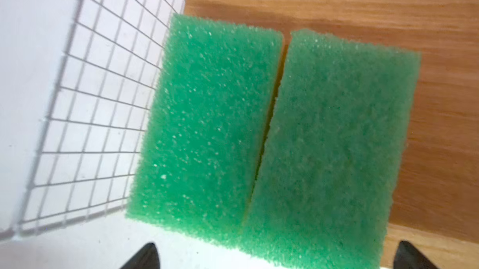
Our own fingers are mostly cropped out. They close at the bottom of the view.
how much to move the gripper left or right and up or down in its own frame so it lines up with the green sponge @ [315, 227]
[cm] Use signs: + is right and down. [2.0, 2.3]
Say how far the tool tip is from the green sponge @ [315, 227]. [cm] 4.4
